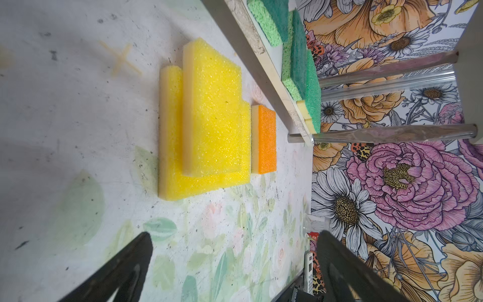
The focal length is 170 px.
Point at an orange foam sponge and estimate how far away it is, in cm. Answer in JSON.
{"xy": [264, 124], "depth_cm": 30.8}
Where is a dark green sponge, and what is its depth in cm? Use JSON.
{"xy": [269, 10], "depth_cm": 17.9}
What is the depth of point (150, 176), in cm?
15.4
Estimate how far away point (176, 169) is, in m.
0.152
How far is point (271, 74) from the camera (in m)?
0.246
